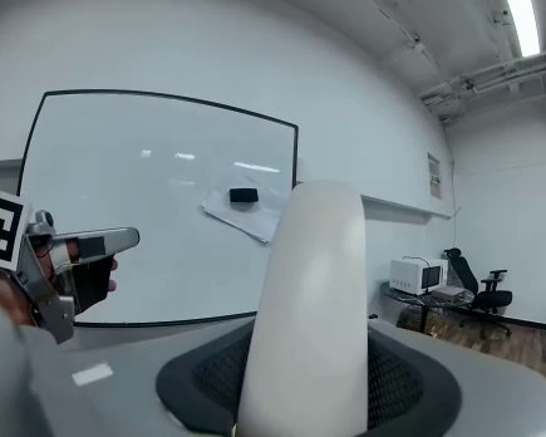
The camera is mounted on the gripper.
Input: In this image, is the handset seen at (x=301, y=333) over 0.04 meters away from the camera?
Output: Yes.
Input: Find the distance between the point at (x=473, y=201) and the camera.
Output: About 174.5 centimeters.
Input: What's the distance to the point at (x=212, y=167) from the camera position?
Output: About 76.2 centimeters.
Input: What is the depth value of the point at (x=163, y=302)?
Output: About 65.7 centimeters.
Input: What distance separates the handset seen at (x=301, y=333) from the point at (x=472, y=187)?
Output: About 325.8 centimeters.
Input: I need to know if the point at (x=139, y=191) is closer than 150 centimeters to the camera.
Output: Yes.
